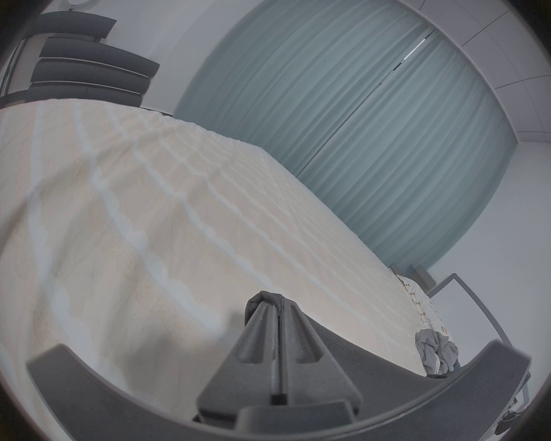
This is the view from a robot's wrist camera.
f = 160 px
depth from camera for the surface at (353, 238)
In cm, please. Approx. 84.0 centimetres.
Which of these two is further from the camera: the surface at (145, 310), the surface at (367, 174)? The surface at (367, 174).
Please report the distance between the lens and the surface at (409, 298). In cm, please. Approx. 77.8 centimetres.
Give me the range from the camera to the surface at (295, 89). In cm, please. Approx. 115.3 centimetres.
